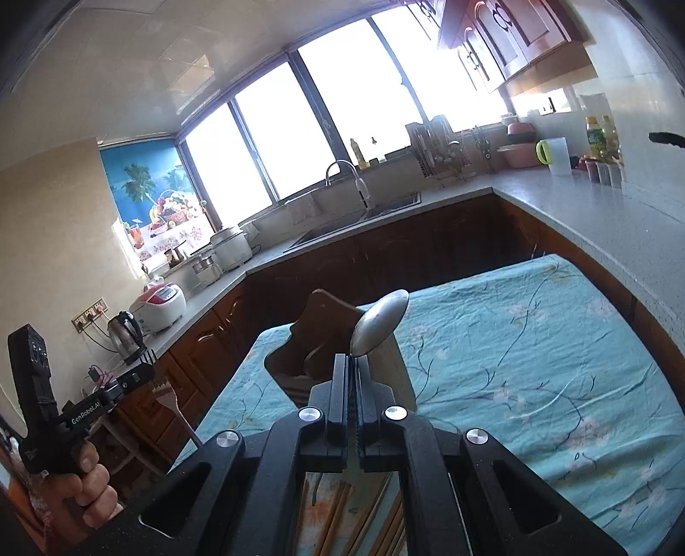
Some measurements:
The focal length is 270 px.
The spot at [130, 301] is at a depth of 1.25 m.
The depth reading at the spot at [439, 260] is 1.21 m.
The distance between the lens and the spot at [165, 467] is 0.72 m.
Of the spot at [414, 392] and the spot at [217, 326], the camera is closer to the spot at [414, 392].
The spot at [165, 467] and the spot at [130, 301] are 1.01 m apart.
